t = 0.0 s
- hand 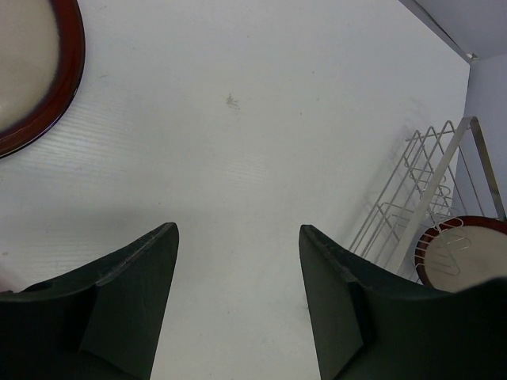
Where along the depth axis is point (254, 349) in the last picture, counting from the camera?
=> Point (254, 349) in the last picture appears at a camera distance of 39.8 cm.
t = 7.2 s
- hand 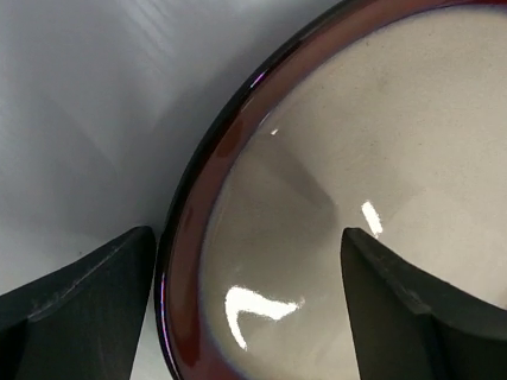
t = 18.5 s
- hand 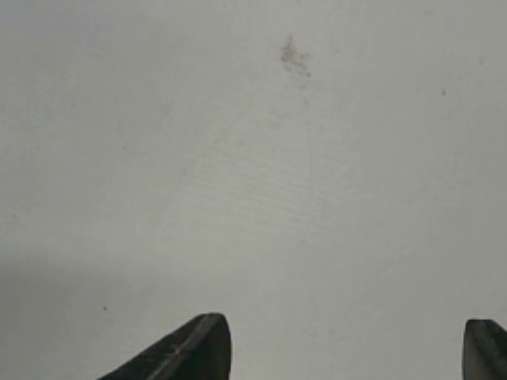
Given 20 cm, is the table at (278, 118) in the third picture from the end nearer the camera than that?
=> no
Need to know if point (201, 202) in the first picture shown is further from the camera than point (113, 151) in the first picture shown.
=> yes
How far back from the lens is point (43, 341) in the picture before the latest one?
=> The camera sees point (43, 341) in the picture before the latest one at a depth of 7.7 cm.
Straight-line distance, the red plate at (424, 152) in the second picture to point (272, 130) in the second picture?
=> A straight line from the red plate at (424, 152) in the second picture to point (272, 130) in the second picture would be 6.2 cm long.
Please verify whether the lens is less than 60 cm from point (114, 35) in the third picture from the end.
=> yes
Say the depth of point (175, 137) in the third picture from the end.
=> The depth at point (175, 137) in the third picture from the end is 31.3 cm.
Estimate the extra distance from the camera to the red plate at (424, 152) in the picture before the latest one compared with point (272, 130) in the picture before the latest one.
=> The red plate at (424, 152) in the picture before the latest one is farther from the camera than point (272, 130) in the picture before the latest one by 2.6 cm.
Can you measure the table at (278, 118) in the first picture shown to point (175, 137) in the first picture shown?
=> Measured in 3D, the distance from the table at (278, 118) in the first picture shown to point (175, 137) in the first picture shown is 13.8 cm.
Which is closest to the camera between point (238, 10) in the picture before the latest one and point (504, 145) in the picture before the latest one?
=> Depth-wise, of point (238, 10) in the picture before the latest one and point (504, 145) in the picture before the latest one, the nearer is point (238, 10) in the picture before the latest one.
